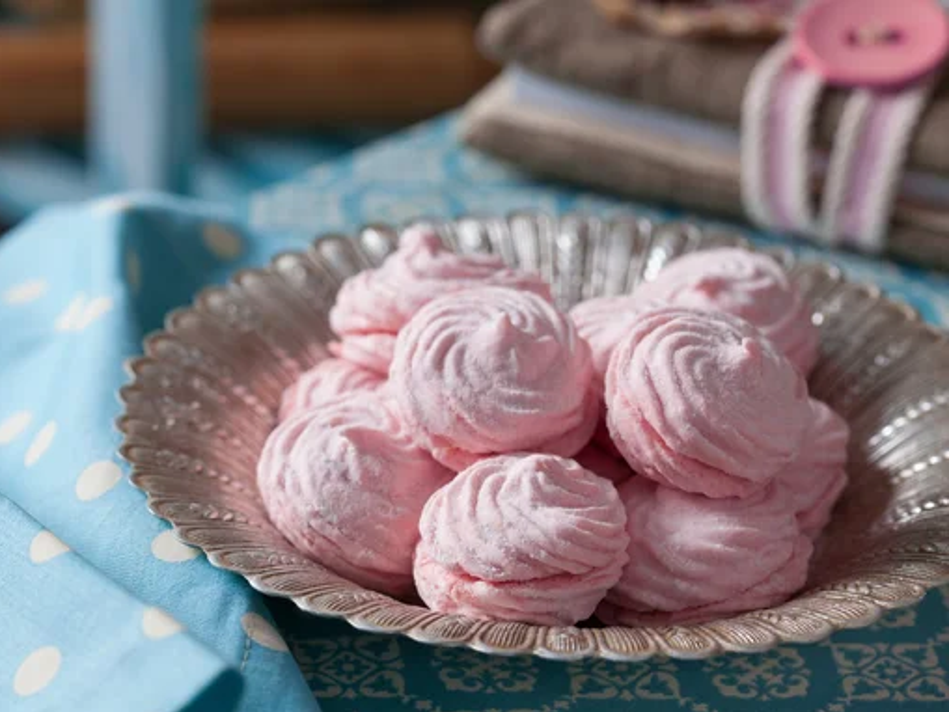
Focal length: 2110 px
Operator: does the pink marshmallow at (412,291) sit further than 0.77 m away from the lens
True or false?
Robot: False.
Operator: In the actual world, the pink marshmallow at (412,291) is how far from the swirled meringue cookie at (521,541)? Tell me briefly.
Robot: Estimated: 0.094 m.
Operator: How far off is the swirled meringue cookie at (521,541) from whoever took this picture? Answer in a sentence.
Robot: Its depth is about 0.509 m.
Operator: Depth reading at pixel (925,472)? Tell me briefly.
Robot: Maybe 0.570 m.
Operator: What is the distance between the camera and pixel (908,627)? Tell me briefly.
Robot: 0.572 m, roughly.
